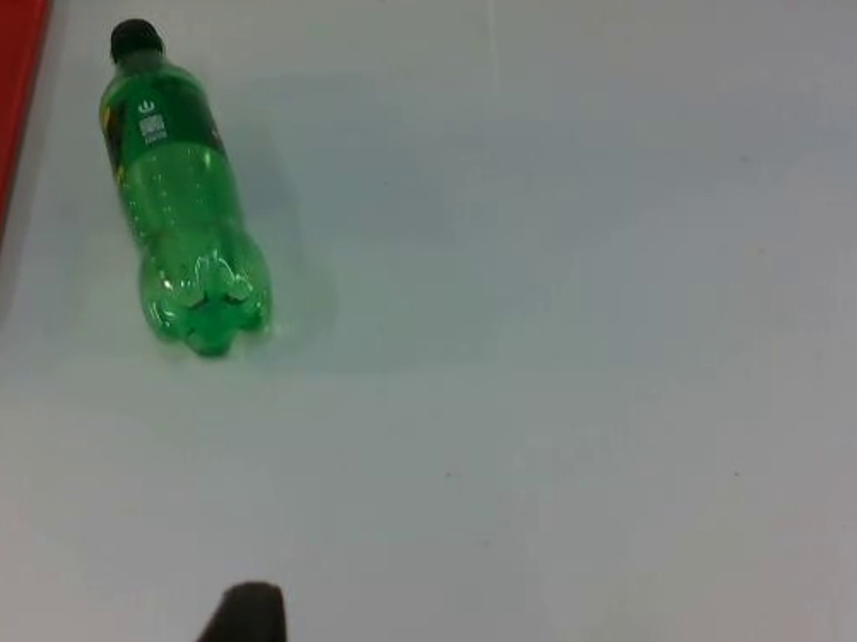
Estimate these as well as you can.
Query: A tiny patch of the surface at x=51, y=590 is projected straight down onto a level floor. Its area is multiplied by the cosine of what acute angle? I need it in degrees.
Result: 0
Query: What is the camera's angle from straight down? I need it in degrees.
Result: 42
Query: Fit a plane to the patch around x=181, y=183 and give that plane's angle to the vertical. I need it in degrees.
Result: 77
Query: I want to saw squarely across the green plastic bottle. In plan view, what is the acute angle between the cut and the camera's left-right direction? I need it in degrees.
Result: 24
